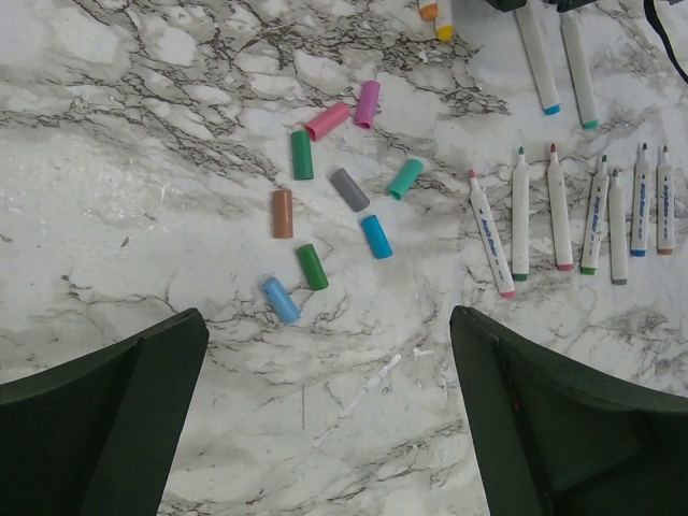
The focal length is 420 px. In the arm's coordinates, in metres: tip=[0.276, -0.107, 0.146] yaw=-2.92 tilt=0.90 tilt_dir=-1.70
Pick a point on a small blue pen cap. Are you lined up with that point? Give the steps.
Small blue pen cap: at (281, 301)
Going straight down, the gripper lands at: (252, 284)
Gap right in the image ≈ 0.017 m
Gap up in the image ≈ -0.011 m
Image right, in the arm's axes = (cos(yaw), sin(yaw)) = (cos(-2.92), sin(-2.92)) = (-0.976, -0.220)
Image up, in the arm's axes = (-sin(yaw), cos(yaw)) = (0.220, -0.976)
Move = gap right * image right + gap up * image up = 0.017 * (-0.976, -0.220) + (-0.011) * (0.220, -0.976) = (-0.019, 0.007) m
New position = tip + move = (0.276, -0.107) + (-0.019, 0.007) = (0.257, -0.100) m
Length of the move = sqrt((-0.019)^2 + 0.007^2) = 0.02025 m
Lined up (within 0.02 m)? 0.02025 >= 0.02, so no
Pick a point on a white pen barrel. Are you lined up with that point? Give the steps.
White pen barrel: at (570, 26)
Going straight down, the gripper lands at: (252, 284)
Gap right in the image ≈ 0.274 m
Gap up in the image ≈ 0.214 m
Image right, in the arm's axes = (cos(yaw), sin(yaw)) = (cos(-2.92), sin(-2.92)) = (-0.976, -0.220)
Image up, in the arm's axes = (-sin(yaw), cos(yaw)) = (0.220, -0.976)
Move = gap right * image right + gap up * image up = 0.274 * (-0.976, -0.220) + 0.214 * (0.220, -0.976) = (-0.220, -0.269) m
New position = tip + move = (0.276, -0.107) + (-0.220, -0.269) = (0.056, -0.376) m
Length of the move = sqrt((-0.220)^2 + (-0.269)^2) = 0.348 m
Lined up (within 0.02 m)? 0.348 >= 0.02, so no
